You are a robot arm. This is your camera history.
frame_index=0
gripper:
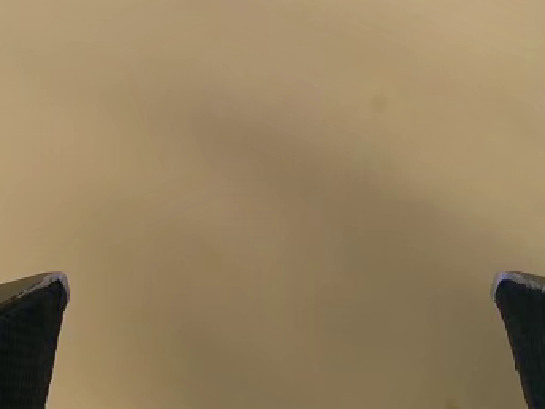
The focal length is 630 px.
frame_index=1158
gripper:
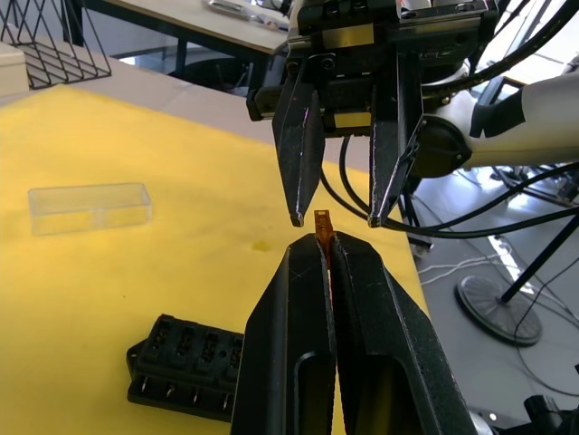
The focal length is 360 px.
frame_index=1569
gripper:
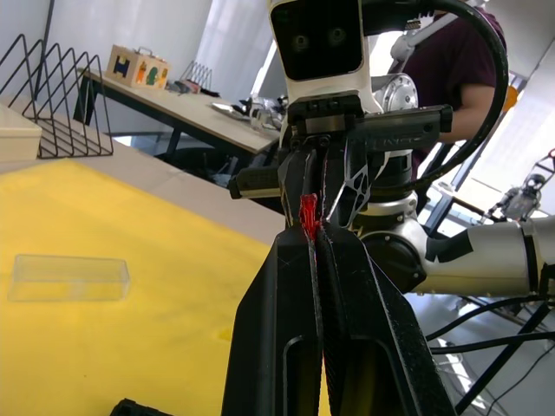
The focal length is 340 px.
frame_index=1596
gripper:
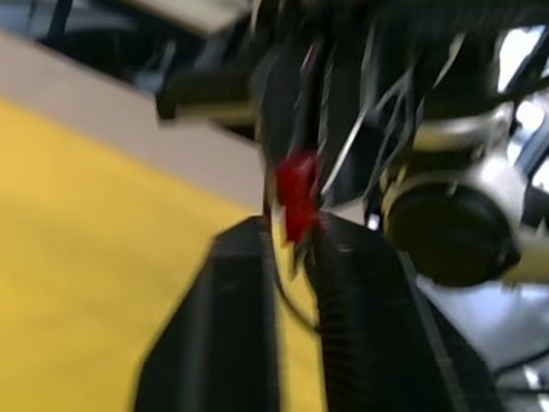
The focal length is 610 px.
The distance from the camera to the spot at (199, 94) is eighteen centimetres.
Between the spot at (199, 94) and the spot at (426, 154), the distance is seventeen centimetres.
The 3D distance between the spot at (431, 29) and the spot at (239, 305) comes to eleven centimetres.
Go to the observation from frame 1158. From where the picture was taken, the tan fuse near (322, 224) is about ten centimetres away.
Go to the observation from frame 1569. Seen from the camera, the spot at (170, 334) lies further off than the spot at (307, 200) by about twenty centimetres.
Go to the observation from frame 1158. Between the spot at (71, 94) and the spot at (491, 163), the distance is fifty-two centimetres.
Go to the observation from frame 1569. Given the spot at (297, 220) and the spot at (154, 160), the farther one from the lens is the spot at (154, 160).
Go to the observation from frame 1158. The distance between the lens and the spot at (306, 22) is fourteen centimetres.
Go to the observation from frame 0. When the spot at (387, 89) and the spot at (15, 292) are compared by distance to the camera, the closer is the spot at (15, 292).
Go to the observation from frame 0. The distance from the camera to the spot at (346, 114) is seventeen centimetres.
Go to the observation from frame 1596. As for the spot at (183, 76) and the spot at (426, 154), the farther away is the spot at (426, 154).
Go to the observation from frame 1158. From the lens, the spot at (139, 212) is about thirty-two centimetres away.
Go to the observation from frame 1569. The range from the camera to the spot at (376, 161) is eighteen centimetres.
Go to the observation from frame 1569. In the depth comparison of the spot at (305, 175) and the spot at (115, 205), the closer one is the spot at (305, 175).
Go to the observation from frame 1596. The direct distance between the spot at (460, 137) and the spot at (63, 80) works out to forty-eight centimetres.
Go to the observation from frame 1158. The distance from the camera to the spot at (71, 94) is forty-eight centimetres.
